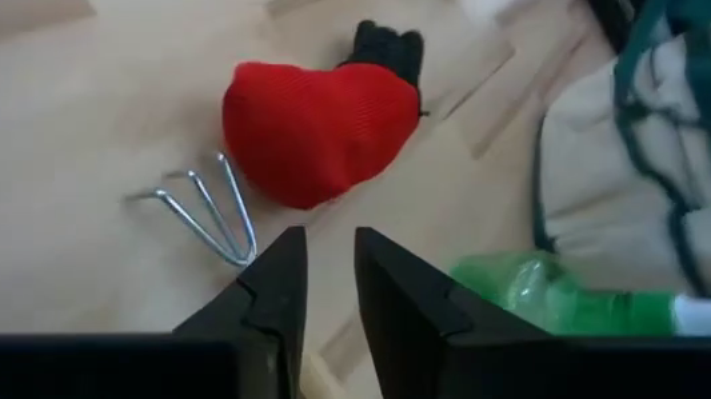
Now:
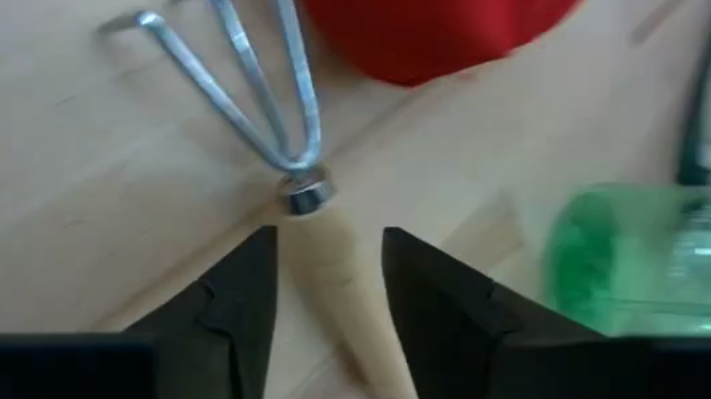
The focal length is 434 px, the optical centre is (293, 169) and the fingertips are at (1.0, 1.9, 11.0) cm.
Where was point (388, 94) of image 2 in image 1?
[297, 214]
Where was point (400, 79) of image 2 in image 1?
[300, 206]
